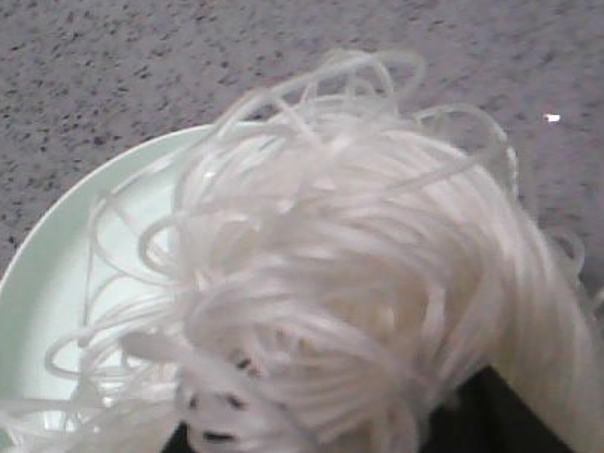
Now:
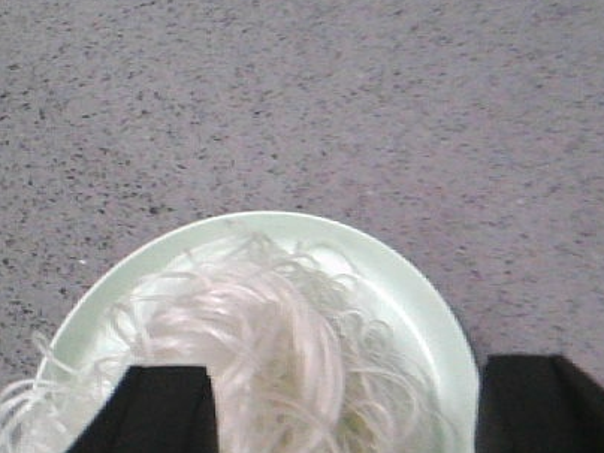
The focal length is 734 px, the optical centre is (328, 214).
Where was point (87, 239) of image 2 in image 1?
[31, 181]
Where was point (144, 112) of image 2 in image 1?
[79, 36]
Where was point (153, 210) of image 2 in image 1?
[98, 140]
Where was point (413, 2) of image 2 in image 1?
out of view
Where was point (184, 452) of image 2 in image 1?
on the gripper
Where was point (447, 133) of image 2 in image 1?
[417, 12]
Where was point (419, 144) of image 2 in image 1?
[385, 28]
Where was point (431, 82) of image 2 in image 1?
out of view
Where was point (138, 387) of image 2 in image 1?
on the gripper
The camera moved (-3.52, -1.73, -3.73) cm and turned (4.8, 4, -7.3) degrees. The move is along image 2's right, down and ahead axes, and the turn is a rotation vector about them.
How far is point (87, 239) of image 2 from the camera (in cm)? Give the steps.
Match in image 1: (31, 181)
Lens distortion: small
With the camera's turn undone = (31, 181) rotated by (-4.8, -4, 7.3) degrees = (-27, 200)
Shift in x = -27 - 87 = -114 px
Pixels from centre = -27 - 328 = -355 px
Depth = (focal length * move right - pixels from centre * move ahead) / shift = (734 * (-3.52) - (-355) * (-3.73)) / (-114) = (-2583.68 - 1324.15) / (-114) = -3907.83 / (-114) = 34.3 cm
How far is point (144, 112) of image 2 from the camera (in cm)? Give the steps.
Match in image 1: (79, 36)
Lens distortion: small
With the camera's turn undone = (79, 36) rotated by (-4.8, -4, 7.3) degrees = (47, 63)
Shift in x = 47 - 144 = -97 px
Pixels from centre = 47 - 328 = -281 px
Depth = (focal length * move right - pixels from centre * move ahead) / shift = (734 * (-3.52) - (-281) * (-3.73)) / (-97) = (-2583.68 - 1048.13) / (-97) = -3631.81 / (-97) = 37.4 cm
